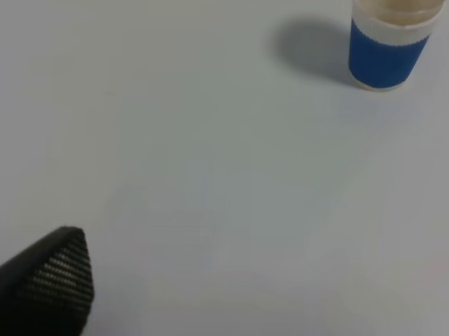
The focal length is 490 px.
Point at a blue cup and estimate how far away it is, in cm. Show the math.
Location: (395, 16)
Opposite edges: (352, 20), (433, 26)
Size in pixels = √((433 - 352)² + (26 - 20)²) = 81 px
Actual size ≈ 6.0 cm
Depth = focal length × actual size / size in pixels = 490 × 6.0 / 81 = 36.3 cm
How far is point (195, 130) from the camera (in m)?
0.410
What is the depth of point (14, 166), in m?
0.391
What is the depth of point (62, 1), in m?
0.512
